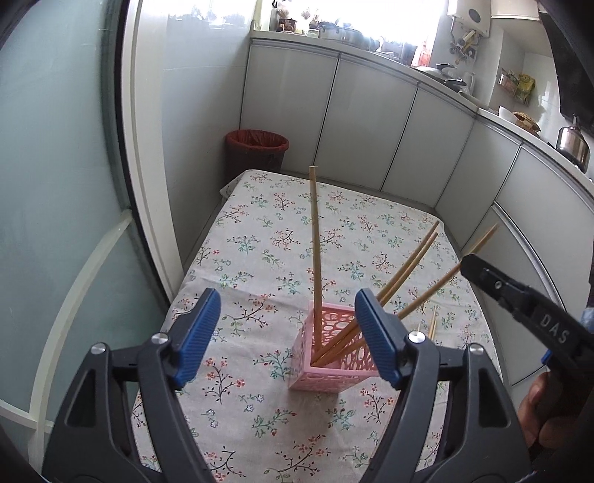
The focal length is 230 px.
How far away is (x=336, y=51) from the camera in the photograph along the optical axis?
73.4 cm

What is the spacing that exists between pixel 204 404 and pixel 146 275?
201mm

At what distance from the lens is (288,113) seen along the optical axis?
37.61 inches

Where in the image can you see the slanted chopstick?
(434, 287)

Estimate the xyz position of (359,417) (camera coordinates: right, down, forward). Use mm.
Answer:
(91, 228, 204)

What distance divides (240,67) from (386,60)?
0.637m

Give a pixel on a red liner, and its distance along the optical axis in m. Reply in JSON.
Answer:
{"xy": [258, 149], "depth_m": 0.786}

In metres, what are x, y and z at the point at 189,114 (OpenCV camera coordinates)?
(-0.257, -0.315, 0.502)

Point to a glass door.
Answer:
(56, 186)

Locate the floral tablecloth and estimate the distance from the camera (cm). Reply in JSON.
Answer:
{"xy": [290, 238], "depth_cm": 42.6}

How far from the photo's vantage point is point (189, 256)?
0.721 metres

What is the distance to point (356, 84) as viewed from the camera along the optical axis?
82.4 centimetres

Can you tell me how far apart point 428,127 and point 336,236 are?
92.8 centimetres

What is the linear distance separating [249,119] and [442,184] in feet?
3.658

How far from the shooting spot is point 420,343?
66 mm

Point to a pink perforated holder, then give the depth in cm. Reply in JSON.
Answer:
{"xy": [334, 373], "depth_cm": 16.6}

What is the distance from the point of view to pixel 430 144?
95.1cm

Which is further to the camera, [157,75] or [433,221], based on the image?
[433,221]

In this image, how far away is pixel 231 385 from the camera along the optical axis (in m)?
0.220

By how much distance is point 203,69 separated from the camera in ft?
1.565

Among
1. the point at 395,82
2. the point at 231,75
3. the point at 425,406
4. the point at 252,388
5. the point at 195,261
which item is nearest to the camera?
the point at 425,406

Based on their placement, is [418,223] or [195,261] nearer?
[195,261]
